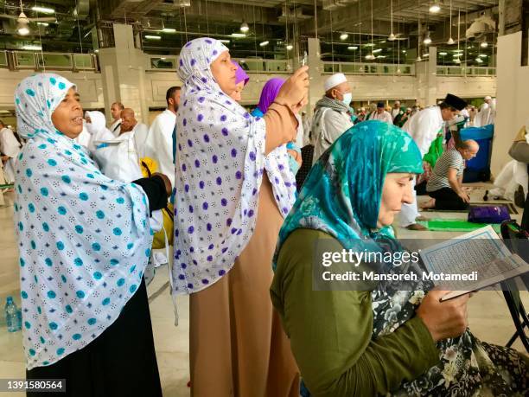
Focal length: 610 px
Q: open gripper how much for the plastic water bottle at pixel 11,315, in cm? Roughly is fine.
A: About 7 cm
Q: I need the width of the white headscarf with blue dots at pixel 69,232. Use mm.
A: About 462 mm
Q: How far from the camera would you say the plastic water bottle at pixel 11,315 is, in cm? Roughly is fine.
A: About 329 cm
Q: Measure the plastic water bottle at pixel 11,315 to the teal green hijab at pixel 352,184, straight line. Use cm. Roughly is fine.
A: About 234 cm
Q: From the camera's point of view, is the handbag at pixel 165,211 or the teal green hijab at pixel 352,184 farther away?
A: The handbag
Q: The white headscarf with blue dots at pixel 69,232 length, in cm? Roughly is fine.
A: About 97 cm
